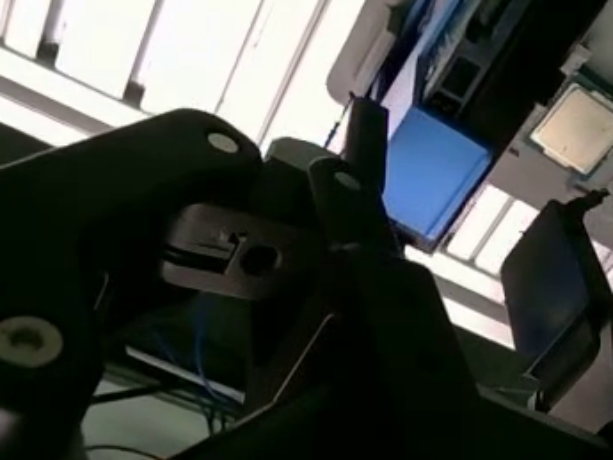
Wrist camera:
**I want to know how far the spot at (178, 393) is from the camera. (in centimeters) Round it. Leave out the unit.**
134

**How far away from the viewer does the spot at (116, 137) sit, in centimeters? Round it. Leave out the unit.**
10

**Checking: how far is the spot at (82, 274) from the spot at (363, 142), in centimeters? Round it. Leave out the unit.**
7

